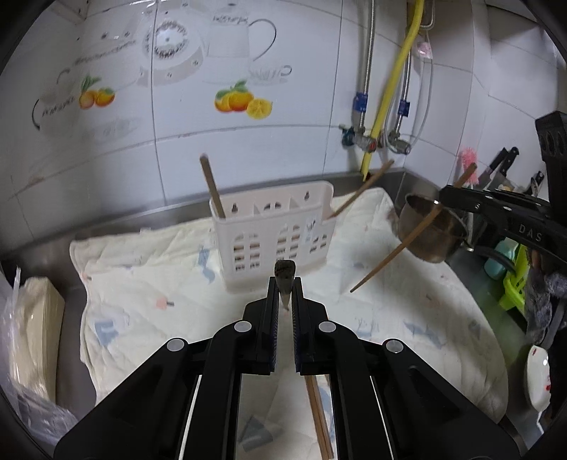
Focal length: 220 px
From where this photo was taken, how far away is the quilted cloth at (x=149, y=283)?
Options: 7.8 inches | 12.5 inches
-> 12.5 inches
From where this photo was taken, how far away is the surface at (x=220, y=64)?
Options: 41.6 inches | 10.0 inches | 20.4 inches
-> 10.0 inches
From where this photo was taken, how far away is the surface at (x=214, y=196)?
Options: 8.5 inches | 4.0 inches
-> 8.5 inches
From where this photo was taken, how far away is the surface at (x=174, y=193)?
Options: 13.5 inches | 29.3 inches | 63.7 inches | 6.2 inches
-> 13.5 inches
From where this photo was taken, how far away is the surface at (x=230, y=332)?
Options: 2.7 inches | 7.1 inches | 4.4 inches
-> 2.7 inches
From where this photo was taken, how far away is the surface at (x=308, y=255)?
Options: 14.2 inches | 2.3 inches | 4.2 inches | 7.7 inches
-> 14.2 inches
